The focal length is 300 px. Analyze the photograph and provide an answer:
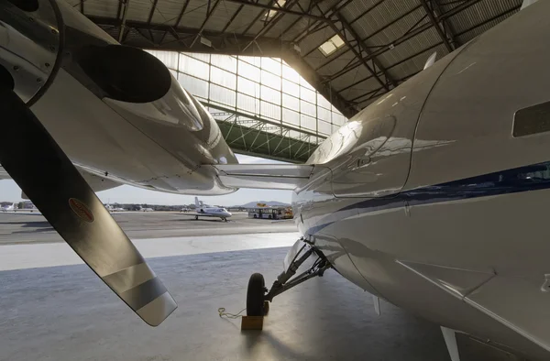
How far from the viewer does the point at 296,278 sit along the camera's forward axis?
4.62 m

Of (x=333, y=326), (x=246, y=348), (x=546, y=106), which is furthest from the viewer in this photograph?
(x=333, y=326)

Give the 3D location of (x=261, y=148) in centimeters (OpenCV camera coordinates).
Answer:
(-91, -217, 2031)

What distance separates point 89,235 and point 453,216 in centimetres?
197

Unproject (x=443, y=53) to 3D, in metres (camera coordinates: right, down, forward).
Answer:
(6.64, -5.01, 11.71)

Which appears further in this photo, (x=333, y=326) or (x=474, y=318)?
(x=333, y=326)

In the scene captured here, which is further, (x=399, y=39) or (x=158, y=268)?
(x=399, y=39)

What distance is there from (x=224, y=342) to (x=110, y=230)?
7.76 ft

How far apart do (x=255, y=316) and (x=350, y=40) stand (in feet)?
40.0

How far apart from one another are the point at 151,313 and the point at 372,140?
1.88 meters

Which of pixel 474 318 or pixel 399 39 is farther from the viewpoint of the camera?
pixel 399 39

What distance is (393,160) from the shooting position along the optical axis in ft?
5.47

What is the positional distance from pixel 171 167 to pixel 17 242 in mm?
13773

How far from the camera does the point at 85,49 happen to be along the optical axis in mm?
2045

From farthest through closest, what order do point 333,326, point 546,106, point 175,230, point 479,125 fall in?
point 175,230, point 333,326, point 479,125, point 546,106

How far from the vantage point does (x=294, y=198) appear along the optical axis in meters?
4.70

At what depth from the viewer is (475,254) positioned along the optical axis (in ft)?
4.04

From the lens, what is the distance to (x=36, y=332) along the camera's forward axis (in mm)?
3771

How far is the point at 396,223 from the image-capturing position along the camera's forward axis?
1625mm

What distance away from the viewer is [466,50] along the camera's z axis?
5.37 feet

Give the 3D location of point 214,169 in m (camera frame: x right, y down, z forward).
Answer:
(-0.73, -0.14, 3.61)

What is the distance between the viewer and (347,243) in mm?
2264

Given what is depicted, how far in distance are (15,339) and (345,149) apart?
4.42m
